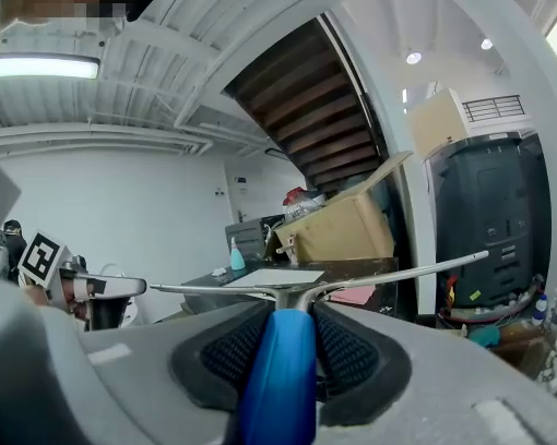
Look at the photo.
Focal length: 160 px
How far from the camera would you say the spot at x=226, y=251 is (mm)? 2795 millimeters.
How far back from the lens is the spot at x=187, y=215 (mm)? Looks like 2404 millimeters.
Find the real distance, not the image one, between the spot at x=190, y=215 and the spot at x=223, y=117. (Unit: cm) roughly 157.6 centimeters
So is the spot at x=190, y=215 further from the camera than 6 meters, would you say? no
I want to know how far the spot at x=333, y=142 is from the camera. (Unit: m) That's 2.083 meters.
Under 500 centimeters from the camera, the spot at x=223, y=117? yes
